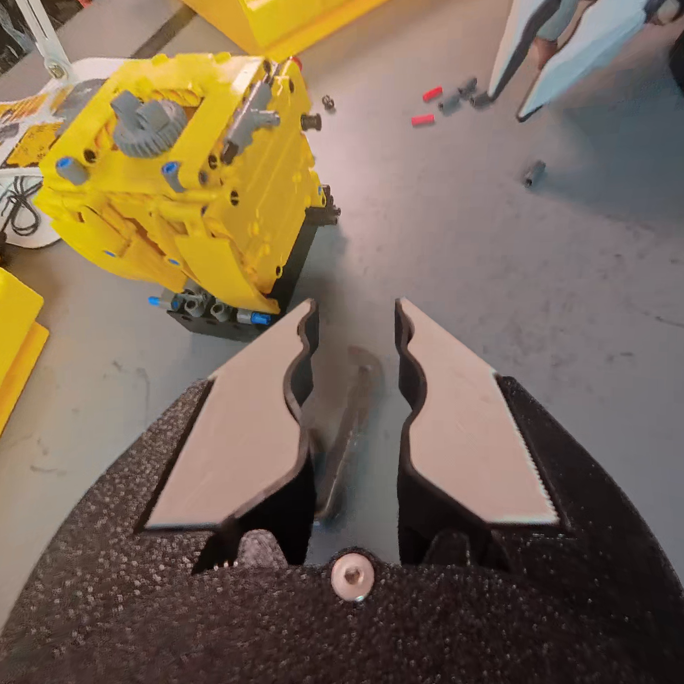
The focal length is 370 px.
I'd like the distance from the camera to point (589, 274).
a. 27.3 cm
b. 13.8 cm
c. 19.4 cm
c
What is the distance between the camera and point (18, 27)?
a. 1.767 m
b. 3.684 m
a
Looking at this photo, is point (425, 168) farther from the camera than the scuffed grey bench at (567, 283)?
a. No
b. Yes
b
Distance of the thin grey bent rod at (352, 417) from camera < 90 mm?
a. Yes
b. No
b
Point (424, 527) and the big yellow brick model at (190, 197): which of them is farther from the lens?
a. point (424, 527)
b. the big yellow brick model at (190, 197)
b
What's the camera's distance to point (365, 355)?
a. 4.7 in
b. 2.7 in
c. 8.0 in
c
